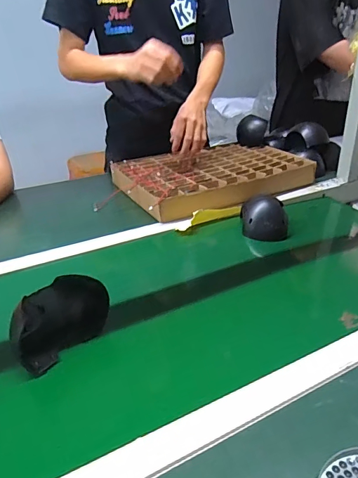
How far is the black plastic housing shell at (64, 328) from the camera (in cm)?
51.6
